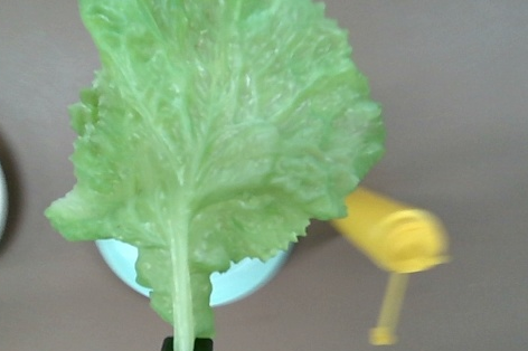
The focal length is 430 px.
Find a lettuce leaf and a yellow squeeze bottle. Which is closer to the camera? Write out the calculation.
Lettuce leaf: pixel (227, 122), depth ≈ 13.9 cm
Yellow squeeze bottle: pixel (401, 236), depth ≈ 30.3 cm
Depths: 13.9 < 30.3
Closer to the camera: lettuce leaf
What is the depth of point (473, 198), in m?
0.45
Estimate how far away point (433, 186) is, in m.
0.45
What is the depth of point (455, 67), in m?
0.42
